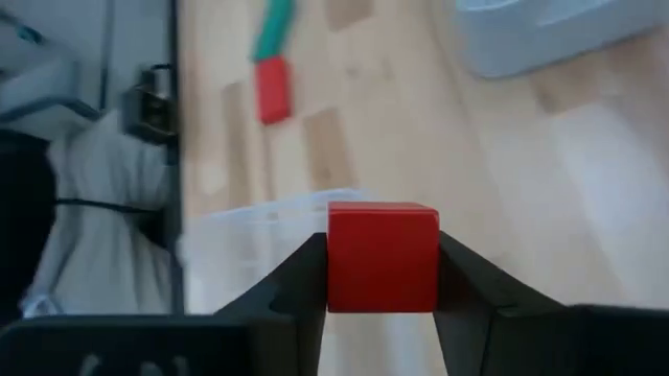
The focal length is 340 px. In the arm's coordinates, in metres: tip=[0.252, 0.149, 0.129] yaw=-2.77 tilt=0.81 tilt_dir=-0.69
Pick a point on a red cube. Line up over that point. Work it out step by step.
Red cube: at (384, 257)
Spot straight below the gripper: (370, 246)
Offset right in the image ≈ 0.010 m
Offset up in the image ≈ -0.006 m
Image right, in the arm's axes = (cos(yaw), sin(yaw)) = (cos(-2.77), sin(-2.77)) = (-0.932, -0.363)
Image up, in the arm's axes = (-sin(yaw), cos(yaw)) = (0.363, -0.932)
Move = offset right × image right + offset up × image up = 0.010 × (-0.932, -0.363) + (-0.006) × (0.363, -0.932) = (-0.011, 0.002) m
Goal = tip + move = (0.252, 0.149) + (-0.011, 0.002) = (0.241, 0.151) m
Distance to move = √((-0.011)² + 0.002²) = 0.011 m
Lined up before the move (within 0.02 m)? 0.011 < 0.02, so yes
